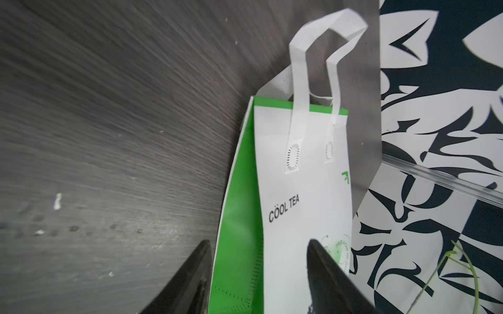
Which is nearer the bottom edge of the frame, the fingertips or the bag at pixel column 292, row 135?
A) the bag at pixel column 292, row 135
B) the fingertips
B
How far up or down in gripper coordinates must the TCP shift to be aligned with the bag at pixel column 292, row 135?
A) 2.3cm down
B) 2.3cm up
B
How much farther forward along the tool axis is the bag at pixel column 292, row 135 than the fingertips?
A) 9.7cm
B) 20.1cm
A
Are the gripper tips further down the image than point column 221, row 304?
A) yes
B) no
B
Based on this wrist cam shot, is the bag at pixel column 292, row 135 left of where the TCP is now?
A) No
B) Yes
A
